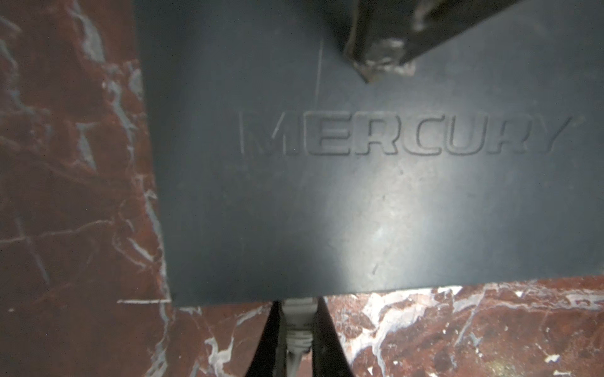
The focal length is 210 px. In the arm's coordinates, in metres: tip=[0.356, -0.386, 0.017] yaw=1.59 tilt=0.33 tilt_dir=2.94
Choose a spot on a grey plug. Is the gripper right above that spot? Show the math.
Grey plug: at (299, 313)
Where the gripper would land: (298, 310)
Error right in the picture ≈ -0.001 m
Error up in the picture ≈ 0.009 m
Picture right, in the arm's axes = (cos(yaw), sin(yaw)) = (cos(1.59), sin(1.59)) = (-0.019, 1.000)
Picture up, in the arm's axes = (-sin(yaw), cos(yaw)) = (-1.000, -0.019)
Move = error right · picture right + error up · picture up = -0.001 · (-0.019, 1.000) + 0.009 · (-1.000, -0.019) = (-0.009, -0.001) m
New position = tip + move = (0.356, -0.386) + (-0.009, -0.001) = (0.347, -0.387) m
Length of the move = √((-0.009)² + (-0.001)²) = 0.009 m
Lined up (within 0.02 m)? 0.009 < 0.02, so yes
